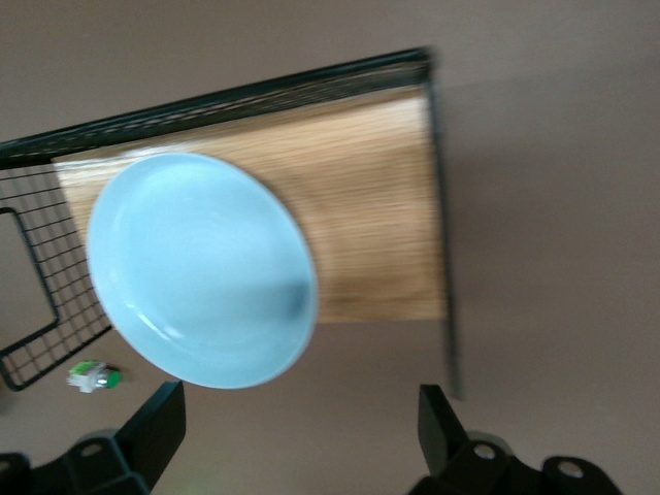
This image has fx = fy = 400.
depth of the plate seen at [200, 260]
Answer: about 314 millimetres
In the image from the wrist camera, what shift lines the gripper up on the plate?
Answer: 92 millimetres to the left, then 33 millimetres up
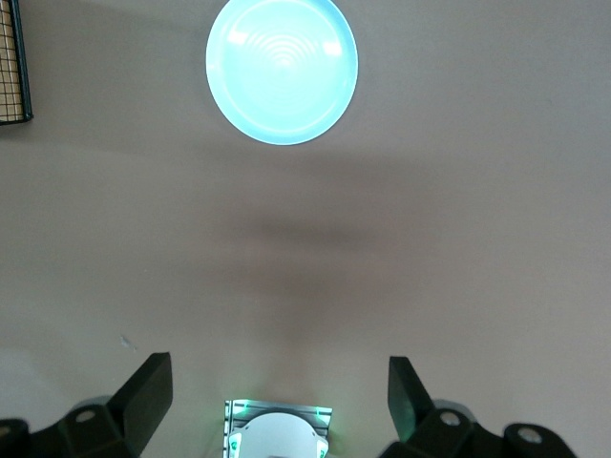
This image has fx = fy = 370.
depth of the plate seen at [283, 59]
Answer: about 458 millimetres
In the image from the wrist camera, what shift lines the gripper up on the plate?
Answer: 17 millimetres to the left, then 237 millimetres up
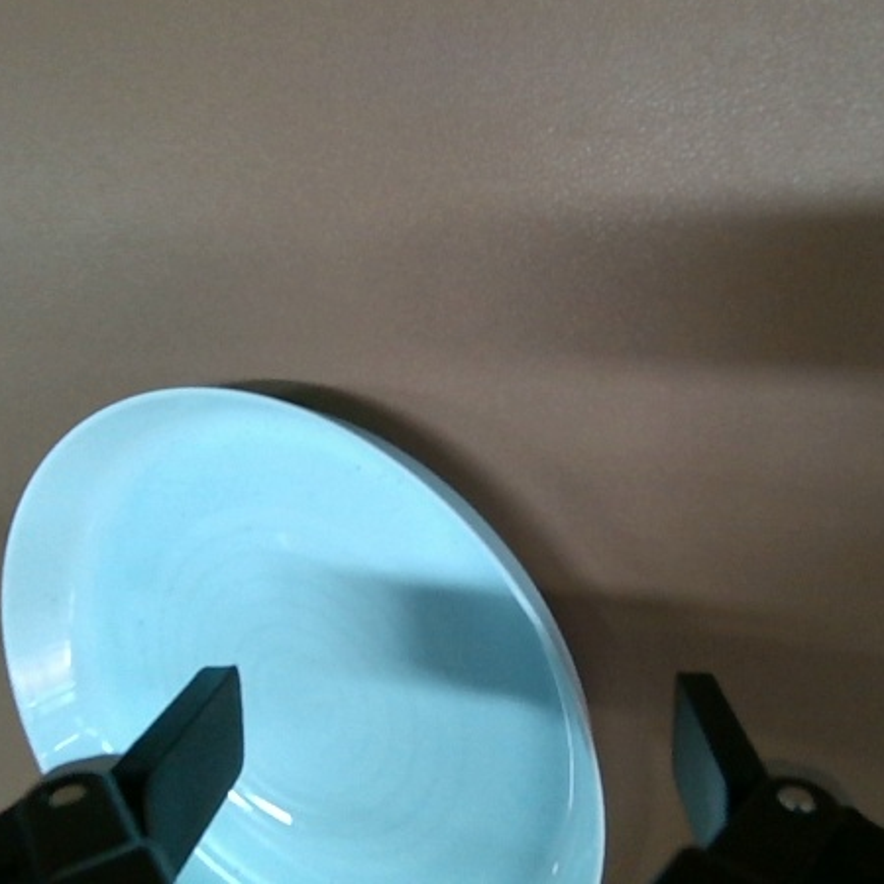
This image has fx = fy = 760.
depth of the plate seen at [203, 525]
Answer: about 203 millimetres
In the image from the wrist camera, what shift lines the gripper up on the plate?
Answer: 73 millimetres to the left, then 26 millimetres up
